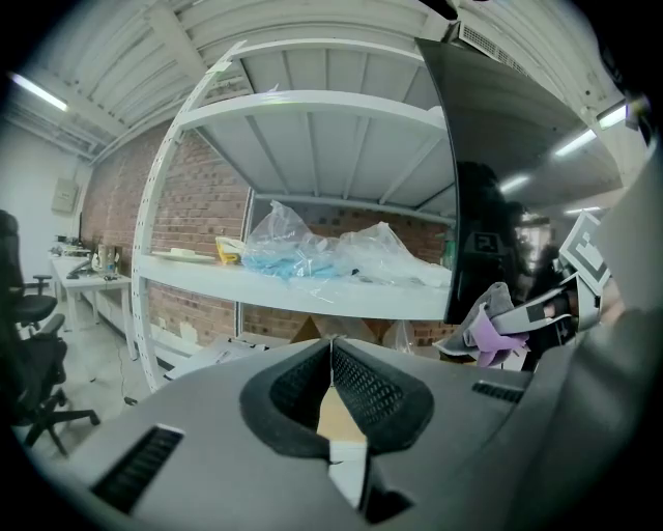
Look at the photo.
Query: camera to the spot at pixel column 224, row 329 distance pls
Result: ~929 millimetres
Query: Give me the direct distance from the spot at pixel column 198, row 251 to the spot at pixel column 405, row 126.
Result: ~1315 millimetres
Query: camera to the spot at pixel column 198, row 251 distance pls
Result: ~918 millimetres
